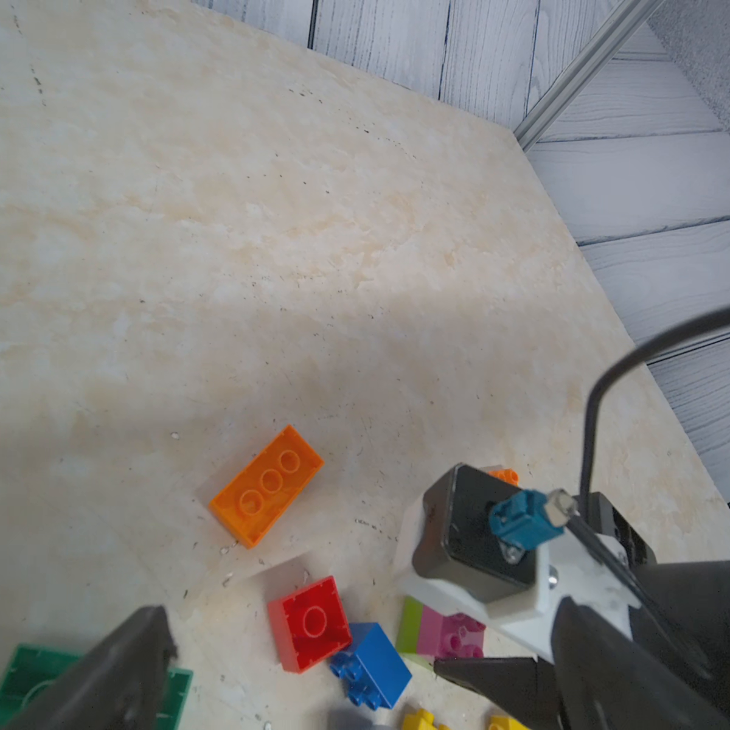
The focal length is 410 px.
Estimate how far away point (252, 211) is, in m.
0.321
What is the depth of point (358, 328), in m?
0.329
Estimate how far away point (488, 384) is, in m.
0.391
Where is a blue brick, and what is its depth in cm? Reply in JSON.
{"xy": [368, 667], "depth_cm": 19.7}
